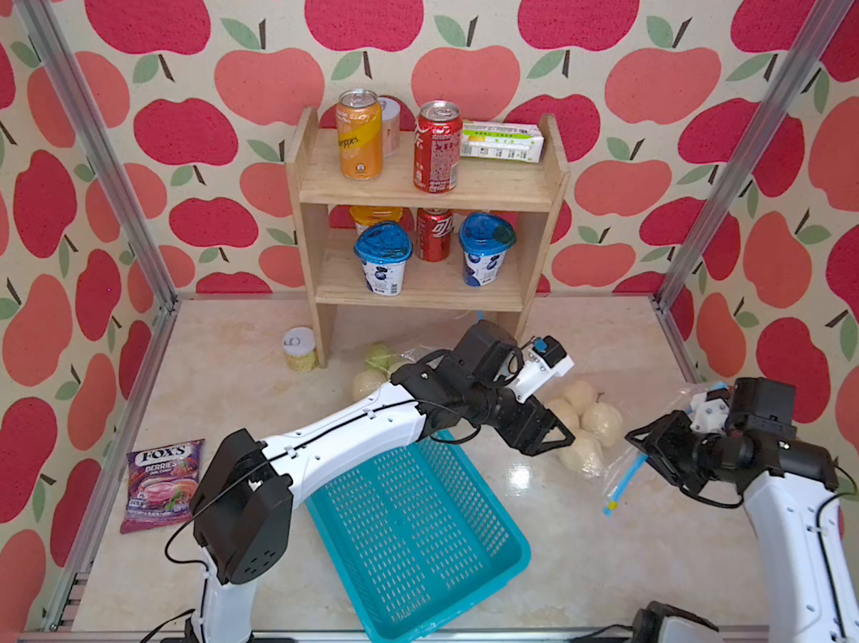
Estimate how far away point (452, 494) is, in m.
0.906
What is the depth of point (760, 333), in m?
0.951
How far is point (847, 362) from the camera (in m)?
0.766
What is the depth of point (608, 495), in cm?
77.9
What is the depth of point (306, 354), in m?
1.060
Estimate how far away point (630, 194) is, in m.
1.071
